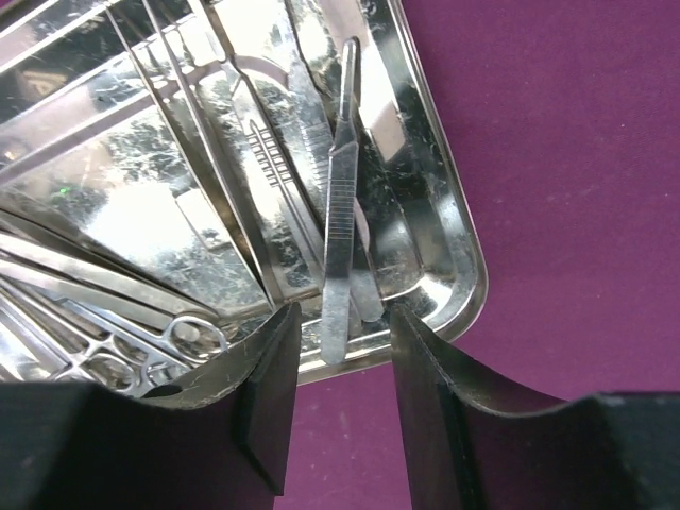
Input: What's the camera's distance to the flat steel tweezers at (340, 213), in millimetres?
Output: 153 mm
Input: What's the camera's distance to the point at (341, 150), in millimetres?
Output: 144 mm
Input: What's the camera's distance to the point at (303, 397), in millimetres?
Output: 210 mm
